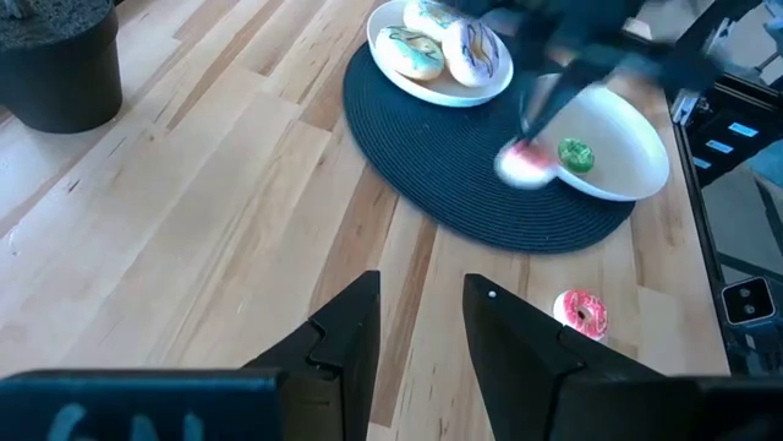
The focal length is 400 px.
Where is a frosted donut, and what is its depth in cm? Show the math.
Position in the image: (409, 53)
Edges: (378, 37), (442, 68)
Apparent span = √((442 − 378)² + (68 − 37)²) = 71 px
True span ≈ 8.4 cm
Distance from the camera = focal length × true span / apparent span = 400 × 8.4 / 71 = 47.3 cm
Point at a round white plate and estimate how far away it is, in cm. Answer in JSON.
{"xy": [438, 91], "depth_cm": 47.7}
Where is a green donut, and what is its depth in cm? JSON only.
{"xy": [575, 153], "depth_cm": 47.4}
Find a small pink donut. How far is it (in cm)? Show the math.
Position in the image: (578, 310)
Edges: (556, 297), (607, 324)
Apparent span = √((607 − 556)² + (324 − 297)²) = 58 px
True span ≈ 5.0 cm
Distance from the camera = focal length × true span / apparent span = 400 × 5.0 / 58 = 34.5 cm
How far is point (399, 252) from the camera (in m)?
0.364
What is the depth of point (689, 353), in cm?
38.6
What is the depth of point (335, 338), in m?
0.068
